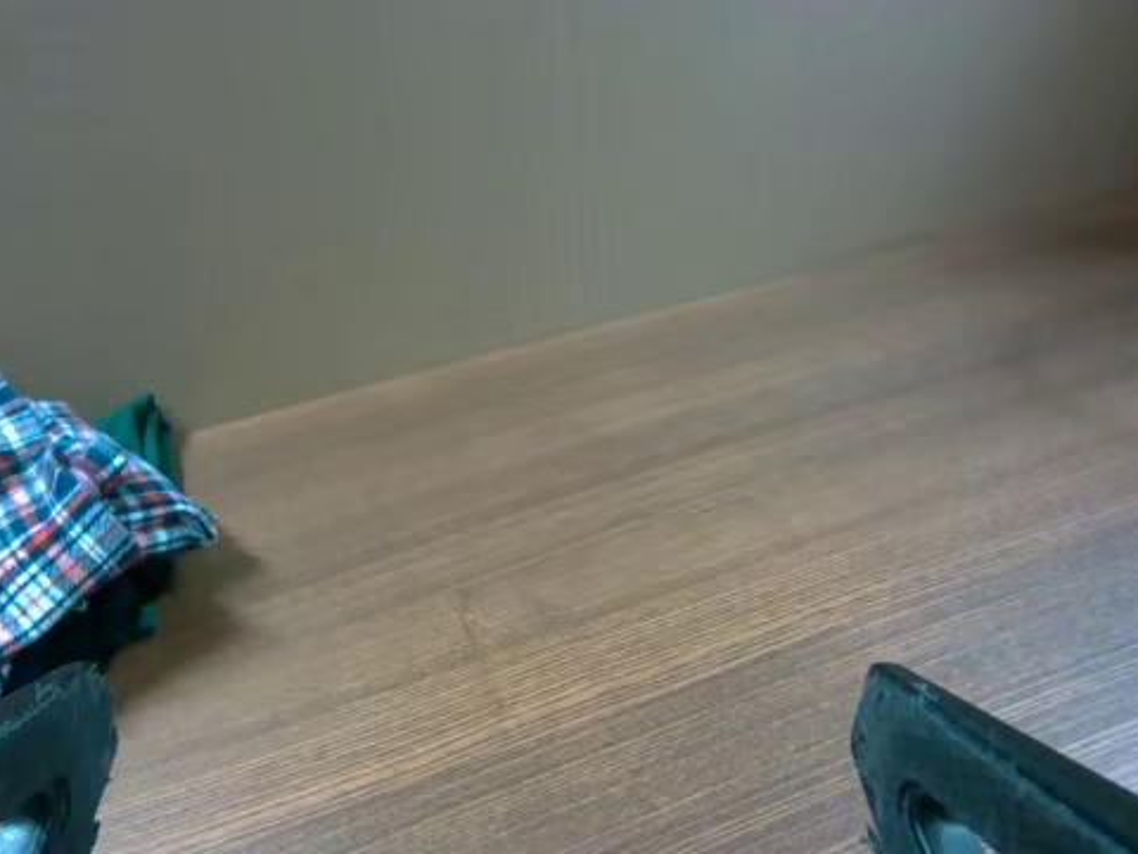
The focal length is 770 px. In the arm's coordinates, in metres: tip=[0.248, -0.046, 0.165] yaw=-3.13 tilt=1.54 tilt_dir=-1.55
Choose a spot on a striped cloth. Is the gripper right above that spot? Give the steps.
Striped cloth: at (74, 508)
Spot straight below the gripper: below the picture
Error right in the picture ~ -0.200 m
Error up in the picture ~ 0.214 m
Picture right, in the arm's axes = (cos(yaw), sin(yaw)) = (cos(-3.13), sin(-3.13)) = (-1.000, -0.012)
Picture up, in the arm's axes = (-sin(yaw), cos(yaw)) = (0.012, -1.000)
Move = error right * picture right + error up * picture up = -0.200 * (-1.000, -0.012) + 0.214 * (0.012, -1.000) = (0.203, -0.212) m
Goal = tip + move = (0.248, -0.046) + (0.203, -0.212) = (0.451, -0.258) m
Length of the move = sqrt(0.203**2 + (-0.212)**2) = 0.294 m
Lined up (within 0.02 m)? 0.294 >= 0.02, so no
